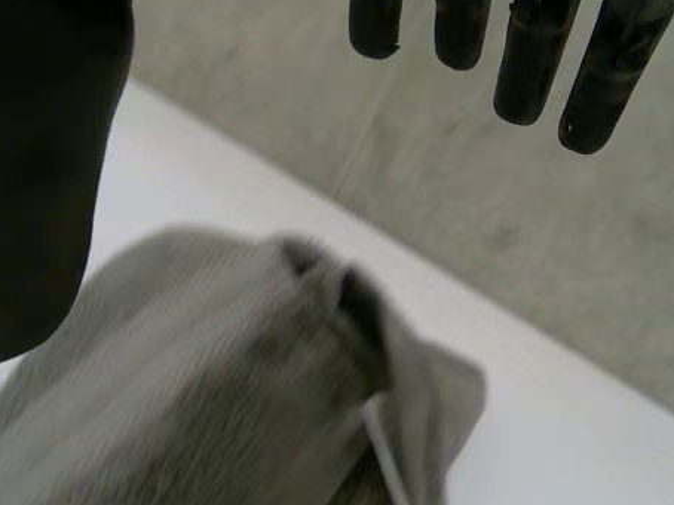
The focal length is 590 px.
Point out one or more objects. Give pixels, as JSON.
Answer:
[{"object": "small white tag", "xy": [385, 455]}]

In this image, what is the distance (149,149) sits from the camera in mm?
644

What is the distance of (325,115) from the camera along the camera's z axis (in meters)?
0.729

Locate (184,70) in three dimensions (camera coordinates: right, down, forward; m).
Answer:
(-0.207, -0.248, 0.805)

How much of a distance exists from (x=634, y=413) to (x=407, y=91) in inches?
16.74

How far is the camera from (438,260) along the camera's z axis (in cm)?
70.0

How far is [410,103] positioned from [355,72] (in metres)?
0.079

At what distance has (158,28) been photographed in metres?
0.812

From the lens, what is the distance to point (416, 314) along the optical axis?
0.598 m

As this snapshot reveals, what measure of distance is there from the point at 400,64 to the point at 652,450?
1.583 ft

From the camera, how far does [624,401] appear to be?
1.956ft

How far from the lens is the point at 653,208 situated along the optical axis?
59.1 centimetres

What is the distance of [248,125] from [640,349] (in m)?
0.545

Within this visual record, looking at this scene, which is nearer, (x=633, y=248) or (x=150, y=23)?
(x=633, y=248)

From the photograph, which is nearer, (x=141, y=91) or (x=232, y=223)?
(x=232, y=223)

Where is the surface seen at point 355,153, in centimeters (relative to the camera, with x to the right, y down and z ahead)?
(2.3, -12.1, 72.1)

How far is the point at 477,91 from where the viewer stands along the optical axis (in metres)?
0.646
